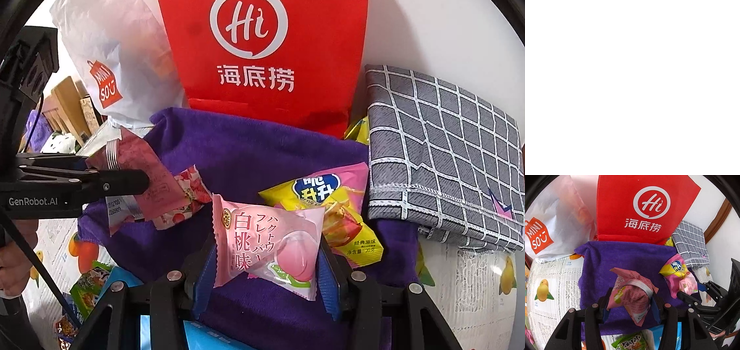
Distance of the silver ribbed seal located at (641, 285) from the lens, in millimeters? Just the number. Answer: 89
Distance of the point at (694, 242) from the lens, in millimeters? Just the number. Answer: 315
Distance of the point at (651, 316) from the lens, in millimeters? Just the number. Answer: 163
Distance of the point at (586, 266) from the lens, in millimeters? Just the number. Answer: 160
Distance of the point at (611, 214) from the lens, in millimeters? Just the number. Answer: 144
Distance of the point at (661, 317) from the lens, in millimeters? Just the number. Answer: 62
which of the point at (573, 257) and the point at (696, 303) does the camera see from farther away Answer: point at (573, 257)
